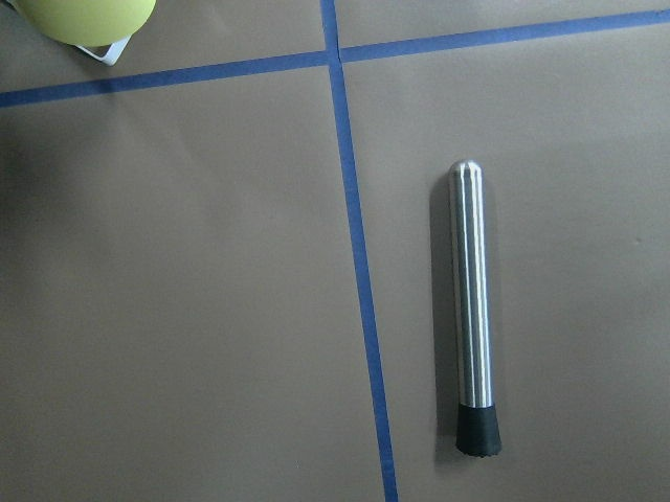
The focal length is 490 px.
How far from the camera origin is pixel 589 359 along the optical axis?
0.37 meters

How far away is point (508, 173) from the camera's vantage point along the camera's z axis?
1.152 ft

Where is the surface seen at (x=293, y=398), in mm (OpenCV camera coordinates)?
(-31, 107, 360)

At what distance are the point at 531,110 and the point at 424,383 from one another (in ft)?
0.70

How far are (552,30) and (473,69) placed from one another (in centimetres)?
6.2

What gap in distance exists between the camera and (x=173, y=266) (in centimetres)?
34.7

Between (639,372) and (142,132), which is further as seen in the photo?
(639,372)

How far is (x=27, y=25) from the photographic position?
0.33 metres

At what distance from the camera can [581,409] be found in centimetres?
37.0

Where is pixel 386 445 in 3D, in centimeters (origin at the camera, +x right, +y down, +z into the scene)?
(3.8, 14.4, 36.6)

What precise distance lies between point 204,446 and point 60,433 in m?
0.10

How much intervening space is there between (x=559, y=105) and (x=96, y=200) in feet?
1.10

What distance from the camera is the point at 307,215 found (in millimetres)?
348

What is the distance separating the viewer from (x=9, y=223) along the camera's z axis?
33.9cm

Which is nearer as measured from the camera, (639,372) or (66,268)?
(66,268)

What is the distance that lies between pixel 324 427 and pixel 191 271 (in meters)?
0.15

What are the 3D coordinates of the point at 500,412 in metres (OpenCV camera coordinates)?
(0.125, 0.120, 0.368)

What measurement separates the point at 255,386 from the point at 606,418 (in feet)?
0.88

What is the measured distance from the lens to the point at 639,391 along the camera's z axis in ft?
1.22

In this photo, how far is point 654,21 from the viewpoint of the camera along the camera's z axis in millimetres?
345
